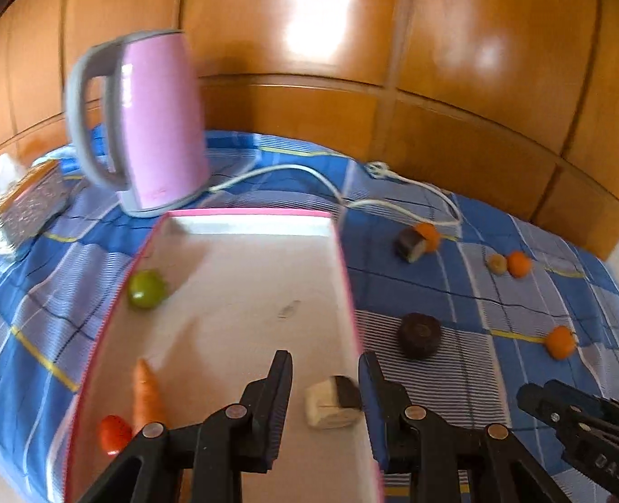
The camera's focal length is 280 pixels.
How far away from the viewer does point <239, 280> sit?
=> 24.7 cm
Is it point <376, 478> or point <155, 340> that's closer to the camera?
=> point <376, 478>
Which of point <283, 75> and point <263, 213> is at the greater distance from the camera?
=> point <283, 75>
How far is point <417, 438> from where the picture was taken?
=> 6.1 cm
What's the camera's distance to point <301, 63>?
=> 38.6 cm
